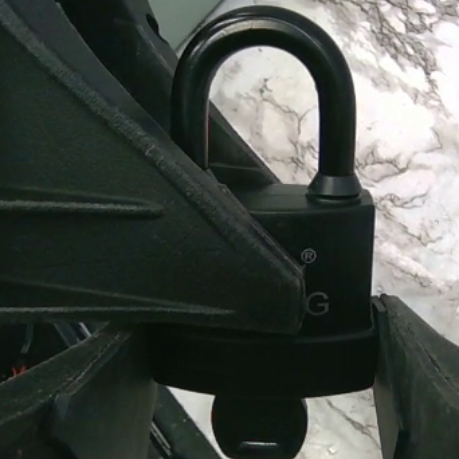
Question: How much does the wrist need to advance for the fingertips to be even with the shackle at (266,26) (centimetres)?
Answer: 2.2

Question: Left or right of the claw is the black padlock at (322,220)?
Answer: right

